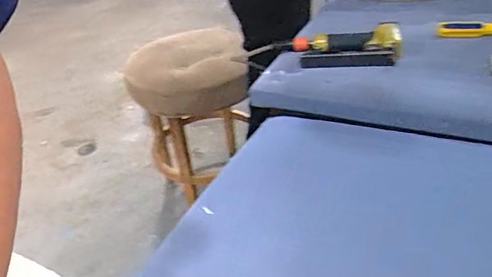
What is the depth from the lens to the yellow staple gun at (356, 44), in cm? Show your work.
Edge pixels: (299, 48), (401, 45)
True span across the line of sight ≈ 19.9 cm
Apparent span = √((401 − 299)² + (48 − 45)²) = 102 px
Focal length ≈ 450 px
Distance = focal length × true span ÷ apparent span = 450 × 19.9 ÷ 102 = 87.8 cm
